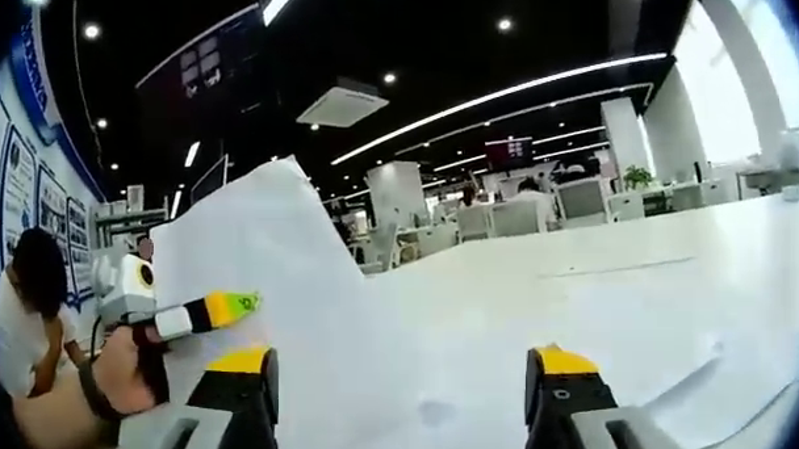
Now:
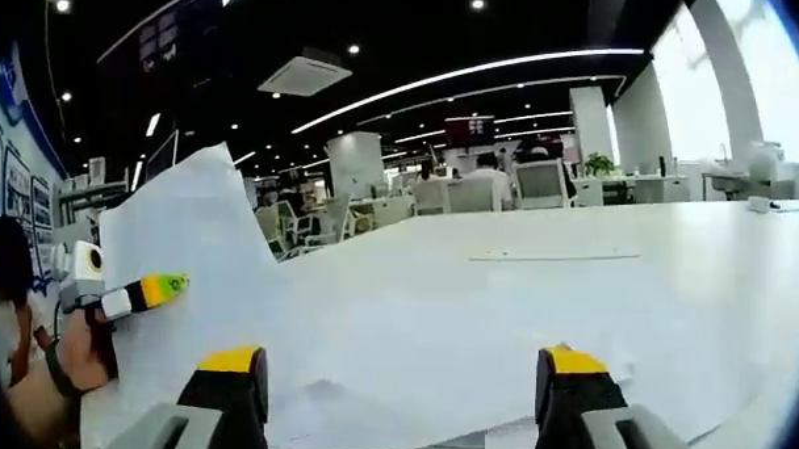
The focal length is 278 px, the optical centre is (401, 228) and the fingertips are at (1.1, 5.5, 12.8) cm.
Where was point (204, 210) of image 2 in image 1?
[274, 224]
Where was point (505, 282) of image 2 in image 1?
[562, 298]
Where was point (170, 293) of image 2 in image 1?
[239, 312]
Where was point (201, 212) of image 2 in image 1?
[271, 226]
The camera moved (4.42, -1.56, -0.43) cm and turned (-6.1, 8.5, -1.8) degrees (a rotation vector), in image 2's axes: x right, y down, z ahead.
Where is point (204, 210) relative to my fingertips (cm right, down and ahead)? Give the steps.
Same point in image 1: (274, 224)
Lens distortion: too large to triangulate
Depth by eye ≈ 24.7 cm
Right of the camera ≈ -21.5 cm
Down from the camera ≈ -1.9 cm
From the fingertips = (right, down, depth) − fingertips = (-21.5, -1.9, 24.7) − (1.1, 5.5, 12.8) = (-22.6, -7.4, 11.9) cm
Between the fingers? no
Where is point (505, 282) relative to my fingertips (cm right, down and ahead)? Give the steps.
Same point in image 1: (562, 298)
Lens distortion: too large to triangulate
Depth by eye ≈ 34.3 cm
Right of the camera ≈ 13.7 cm
Down from the camera ≈ 7.2 cm
From the fingertips = (right, down, depth) − fingertips = (13.7, 7.2, 34.3) − (1.1, 5.5, 12.8) = (12.6, 1.7, 21.5) cm
Between the fingers? no
